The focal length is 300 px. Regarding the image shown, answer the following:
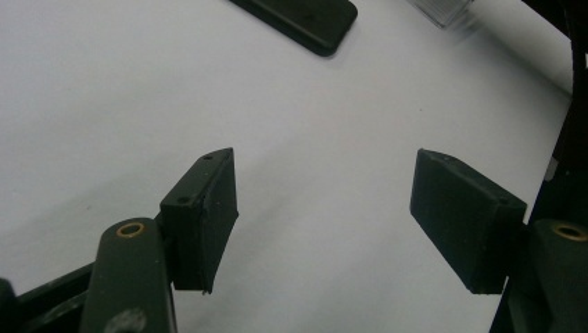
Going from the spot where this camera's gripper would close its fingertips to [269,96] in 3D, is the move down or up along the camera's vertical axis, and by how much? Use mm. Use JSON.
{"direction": "up", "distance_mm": 48}

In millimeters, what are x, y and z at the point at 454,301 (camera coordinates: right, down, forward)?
(92, 77, 171)

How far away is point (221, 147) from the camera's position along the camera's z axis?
16.8 cm

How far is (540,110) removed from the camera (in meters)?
0.309

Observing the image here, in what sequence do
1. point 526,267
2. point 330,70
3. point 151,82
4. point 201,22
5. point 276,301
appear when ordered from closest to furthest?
point 526,267 → point 276,301 → point 151,82 → point 201,22 → point 330,70

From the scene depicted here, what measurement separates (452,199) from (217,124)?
13.0 cm

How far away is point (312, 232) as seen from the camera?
0.163 metres

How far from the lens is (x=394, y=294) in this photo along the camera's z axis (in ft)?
0.530

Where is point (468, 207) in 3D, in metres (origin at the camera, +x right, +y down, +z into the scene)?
(0.046, 0.011, 0.079)

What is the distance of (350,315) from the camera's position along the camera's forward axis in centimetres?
14.9

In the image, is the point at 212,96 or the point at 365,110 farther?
the point at 365,110

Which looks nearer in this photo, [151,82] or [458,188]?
[458,188]

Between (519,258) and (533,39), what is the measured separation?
444 millimetres

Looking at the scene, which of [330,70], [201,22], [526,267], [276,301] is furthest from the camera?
[330,70]

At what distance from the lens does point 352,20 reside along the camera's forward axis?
25.4cm

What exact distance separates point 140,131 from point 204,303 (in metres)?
0.092

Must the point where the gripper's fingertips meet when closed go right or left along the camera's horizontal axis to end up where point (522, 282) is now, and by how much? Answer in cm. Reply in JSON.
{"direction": "right", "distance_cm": 4.2}

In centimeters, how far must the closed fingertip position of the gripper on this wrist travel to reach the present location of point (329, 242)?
6.5

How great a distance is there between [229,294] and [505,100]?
311mm

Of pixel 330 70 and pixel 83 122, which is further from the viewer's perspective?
pixel 330 70

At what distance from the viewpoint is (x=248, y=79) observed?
0.197m

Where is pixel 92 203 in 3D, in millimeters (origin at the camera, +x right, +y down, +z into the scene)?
(-91, 16, 134)

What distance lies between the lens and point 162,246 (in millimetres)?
67

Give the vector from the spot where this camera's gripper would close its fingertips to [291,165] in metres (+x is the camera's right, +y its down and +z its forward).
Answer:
(-0.011, -0.003, 0.066)

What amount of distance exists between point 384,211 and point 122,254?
0.154 meters

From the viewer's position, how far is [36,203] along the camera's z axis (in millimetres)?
127

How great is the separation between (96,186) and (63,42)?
91mm
